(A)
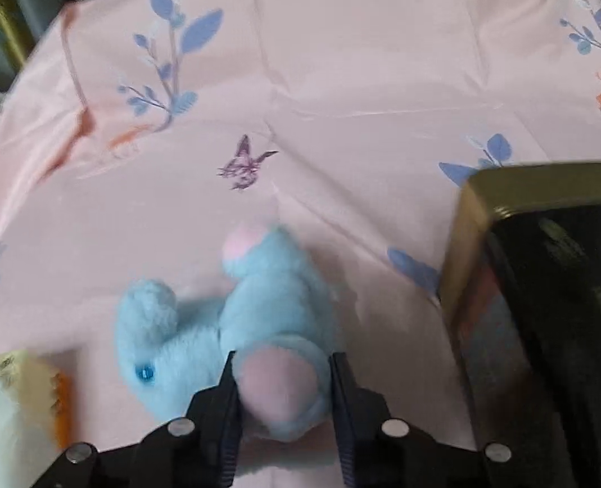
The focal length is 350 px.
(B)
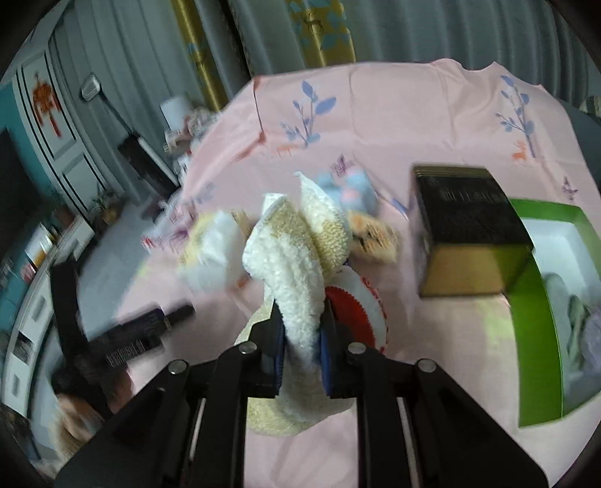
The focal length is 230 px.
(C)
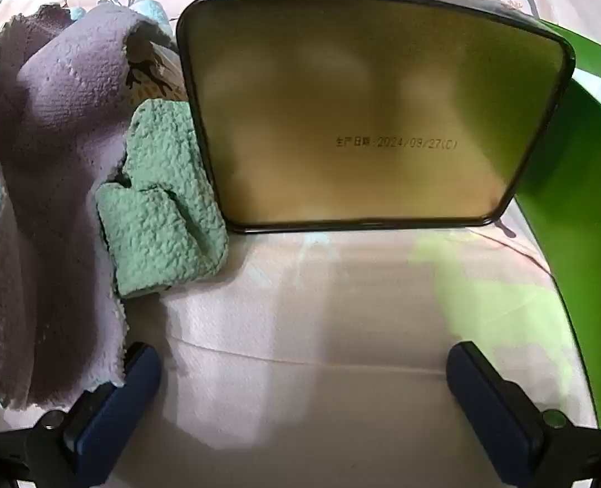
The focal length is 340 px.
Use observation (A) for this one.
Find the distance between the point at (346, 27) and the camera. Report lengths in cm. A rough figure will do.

34 cm

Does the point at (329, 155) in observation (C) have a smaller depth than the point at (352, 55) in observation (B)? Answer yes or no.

yes

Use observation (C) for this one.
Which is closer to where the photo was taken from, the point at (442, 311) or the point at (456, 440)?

the point at (456, 440)

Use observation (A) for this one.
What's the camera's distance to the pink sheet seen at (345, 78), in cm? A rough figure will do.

36 cm

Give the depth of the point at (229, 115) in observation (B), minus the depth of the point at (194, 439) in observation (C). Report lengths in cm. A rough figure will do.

51 cm

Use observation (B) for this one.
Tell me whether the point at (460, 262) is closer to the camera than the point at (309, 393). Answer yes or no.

no

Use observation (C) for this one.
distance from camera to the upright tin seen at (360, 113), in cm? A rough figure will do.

10 cm

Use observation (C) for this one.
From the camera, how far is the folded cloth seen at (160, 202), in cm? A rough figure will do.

10 cm

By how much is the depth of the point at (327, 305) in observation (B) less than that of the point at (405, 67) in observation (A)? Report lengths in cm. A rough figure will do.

24 cm

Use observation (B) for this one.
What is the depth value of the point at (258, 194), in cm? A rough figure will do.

46 cm

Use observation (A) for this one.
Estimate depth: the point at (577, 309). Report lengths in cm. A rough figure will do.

7 cm

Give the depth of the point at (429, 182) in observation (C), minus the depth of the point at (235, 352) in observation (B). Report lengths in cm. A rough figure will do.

5 cm

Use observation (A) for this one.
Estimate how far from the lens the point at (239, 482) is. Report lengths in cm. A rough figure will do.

13 cm

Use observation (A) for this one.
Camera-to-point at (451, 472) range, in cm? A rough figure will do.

6 cm

